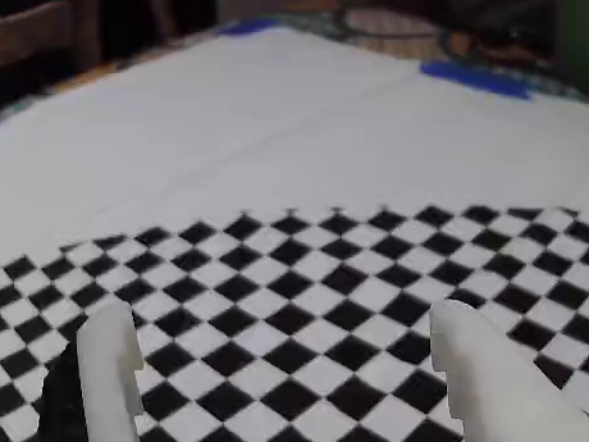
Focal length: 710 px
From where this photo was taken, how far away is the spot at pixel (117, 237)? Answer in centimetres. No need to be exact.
Somewhere near 42 centimetres.
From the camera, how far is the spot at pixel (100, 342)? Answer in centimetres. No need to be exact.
Roughly 11 centimetres.
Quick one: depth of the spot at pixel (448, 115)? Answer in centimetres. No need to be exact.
The camera is 54 centimetres from the spot at pixel (448, 115).
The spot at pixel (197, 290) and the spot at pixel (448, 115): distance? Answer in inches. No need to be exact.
Just about 11 inches.
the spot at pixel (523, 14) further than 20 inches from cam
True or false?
True
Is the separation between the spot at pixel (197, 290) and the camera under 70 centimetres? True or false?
True
